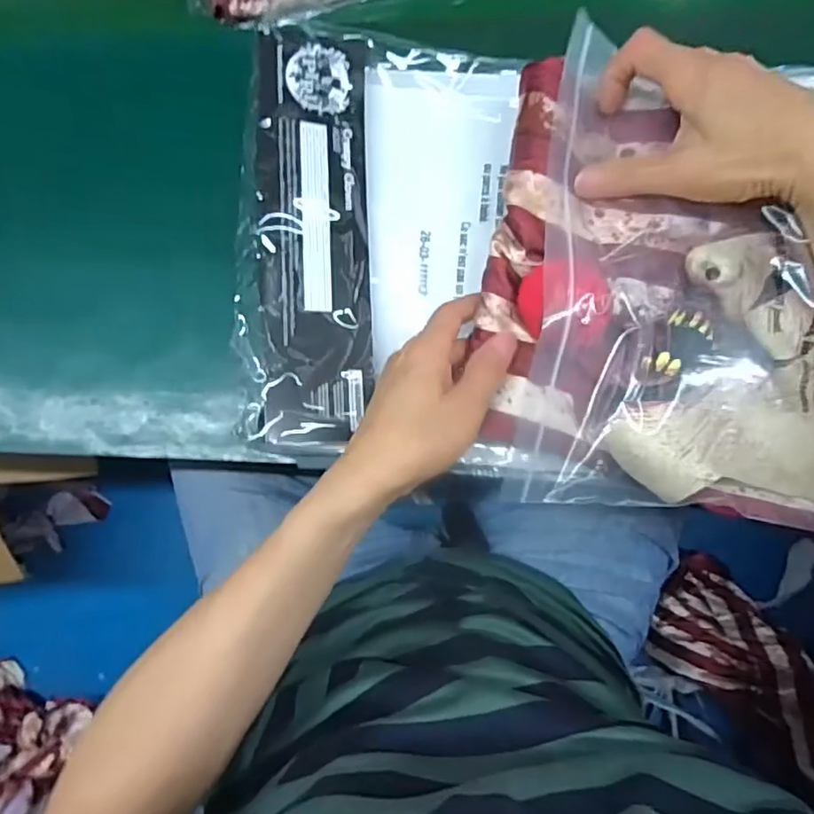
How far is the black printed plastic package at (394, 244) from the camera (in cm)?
42.5
